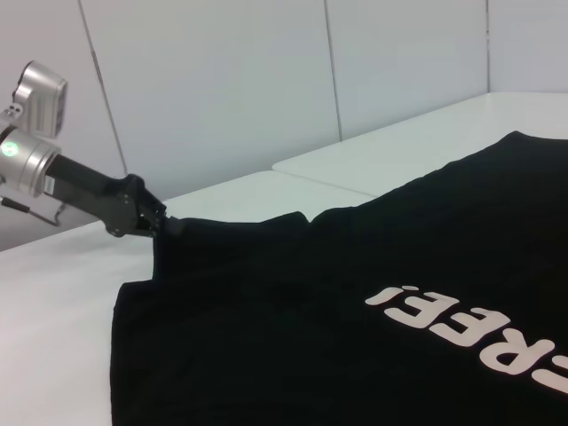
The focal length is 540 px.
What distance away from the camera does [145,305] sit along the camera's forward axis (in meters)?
0.492

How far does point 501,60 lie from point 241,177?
643mm

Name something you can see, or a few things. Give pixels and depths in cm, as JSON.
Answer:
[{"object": "shirt", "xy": [354, 337], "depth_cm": 39.4}]

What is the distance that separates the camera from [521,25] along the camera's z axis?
3.569 feet

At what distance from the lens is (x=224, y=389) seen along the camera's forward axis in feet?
1.191

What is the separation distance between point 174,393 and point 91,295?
8.97 inches

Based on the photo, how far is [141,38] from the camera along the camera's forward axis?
2.762 feet

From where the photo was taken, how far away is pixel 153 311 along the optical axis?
0.479 metres

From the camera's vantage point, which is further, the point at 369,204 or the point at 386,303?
the point at 369,204

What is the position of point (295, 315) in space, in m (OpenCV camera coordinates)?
(0.004, 0.082, 0.435)

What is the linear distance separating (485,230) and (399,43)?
24.91 inches

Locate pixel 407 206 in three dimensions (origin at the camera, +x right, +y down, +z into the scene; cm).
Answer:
(13.9, -0.9, 63.3)

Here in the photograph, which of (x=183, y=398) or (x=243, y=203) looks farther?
(x=243, y=203)

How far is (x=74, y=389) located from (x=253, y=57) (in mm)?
671

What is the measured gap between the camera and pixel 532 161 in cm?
71.7

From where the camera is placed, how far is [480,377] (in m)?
0.332

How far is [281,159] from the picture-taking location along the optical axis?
100.0 cm

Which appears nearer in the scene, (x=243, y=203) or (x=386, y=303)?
(x=386, y=303)
